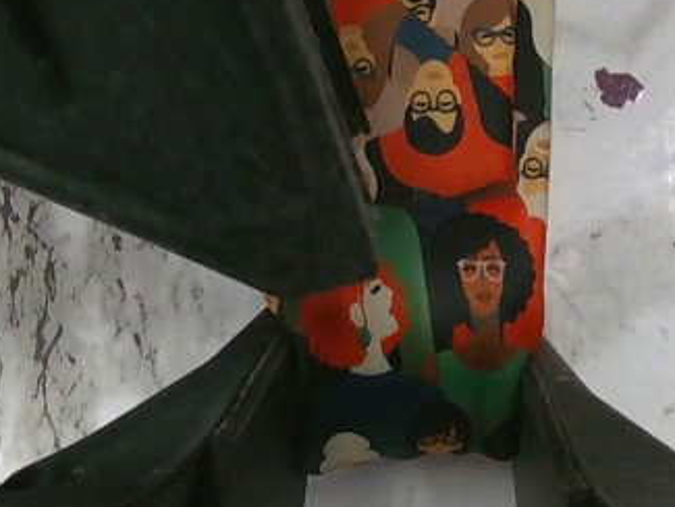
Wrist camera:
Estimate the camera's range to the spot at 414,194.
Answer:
13.7 cm.
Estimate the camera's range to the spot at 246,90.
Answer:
8.0 cm.
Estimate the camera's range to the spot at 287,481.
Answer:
12.2 cm.
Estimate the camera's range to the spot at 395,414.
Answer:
12.7 cm.
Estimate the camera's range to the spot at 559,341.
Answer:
15.0 cm.
